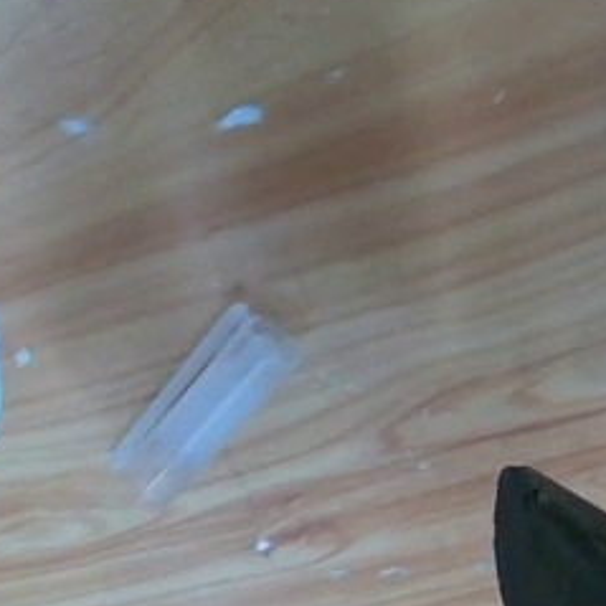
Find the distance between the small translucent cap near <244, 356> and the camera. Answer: Approximately 17.1 cm
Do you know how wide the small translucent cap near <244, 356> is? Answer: Approximately 1.5 cm
